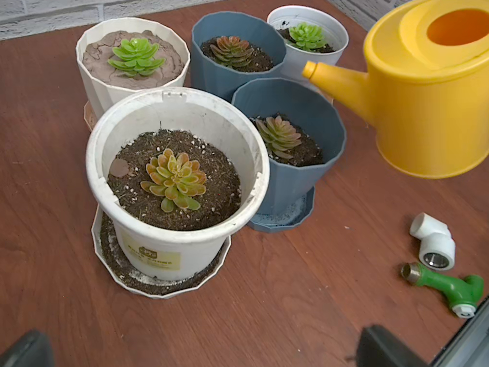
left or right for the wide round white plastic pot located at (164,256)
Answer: Left.
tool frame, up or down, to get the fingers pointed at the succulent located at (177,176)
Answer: Down.
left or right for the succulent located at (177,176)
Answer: Left.
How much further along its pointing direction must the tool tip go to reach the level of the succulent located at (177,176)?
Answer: 8.2 inches.
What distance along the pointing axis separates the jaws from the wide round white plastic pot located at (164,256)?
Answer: 6.5 inches.
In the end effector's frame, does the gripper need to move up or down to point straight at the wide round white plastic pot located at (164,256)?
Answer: Down.
